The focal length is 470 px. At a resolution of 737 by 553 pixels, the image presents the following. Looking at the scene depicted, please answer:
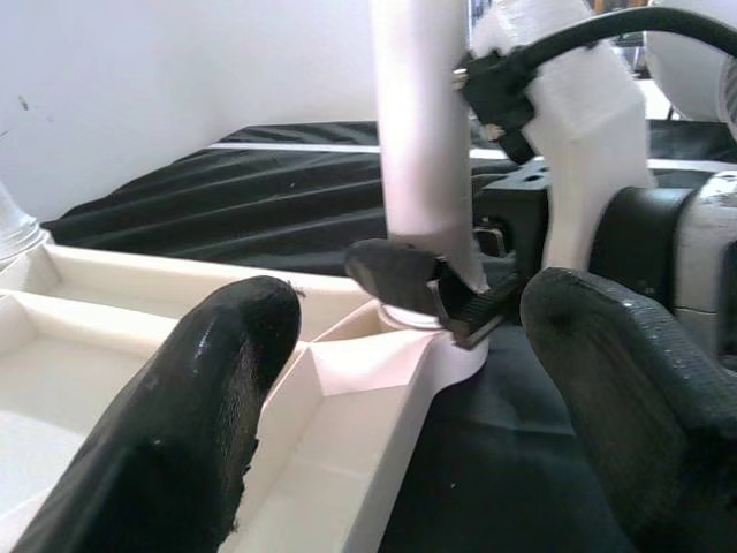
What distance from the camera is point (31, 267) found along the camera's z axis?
32.6 centimetres

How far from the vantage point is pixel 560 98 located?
0.404ft

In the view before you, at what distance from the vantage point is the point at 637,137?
0.457 ft

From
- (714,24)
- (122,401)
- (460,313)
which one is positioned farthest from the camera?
(460,313)

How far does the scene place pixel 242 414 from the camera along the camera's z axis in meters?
0.07

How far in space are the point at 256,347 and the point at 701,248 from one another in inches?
4.50

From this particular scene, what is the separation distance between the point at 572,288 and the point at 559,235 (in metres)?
0.07

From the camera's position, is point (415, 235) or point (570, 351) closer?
point (570, 351)

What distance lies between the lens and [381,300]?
0.19 m

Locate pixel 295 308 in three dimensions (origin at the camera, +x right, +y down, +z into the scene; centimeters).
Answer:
(-1.6, 0.7, 9.9)

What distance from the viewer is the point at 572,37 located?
0.11 m

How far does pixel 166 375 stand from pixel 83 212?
0.65 m

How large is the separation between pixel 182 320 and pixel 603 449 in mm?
69

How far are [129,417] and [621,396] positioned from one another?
6.8cm

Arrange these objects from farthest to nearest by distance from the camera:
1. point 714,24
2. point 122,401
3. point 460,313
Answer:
point 460,313 > point 714,24 > point 122,401

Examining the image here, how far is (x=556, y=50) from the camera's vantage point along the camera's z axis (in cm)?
11.3

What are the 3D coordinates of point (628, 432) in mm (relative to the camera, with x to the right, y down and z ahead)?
(37, 23, 68)

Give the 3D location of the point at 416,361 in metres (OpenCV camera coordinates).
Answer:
(0.018, 0.035, 0.192)

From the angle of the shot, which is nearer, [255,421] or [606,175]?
[255,421]

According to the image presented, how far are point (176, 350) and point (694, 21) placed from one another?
137 mm

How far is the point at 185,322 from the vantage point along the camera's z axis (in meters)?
0.07

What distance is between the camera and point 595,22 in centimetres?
10.8
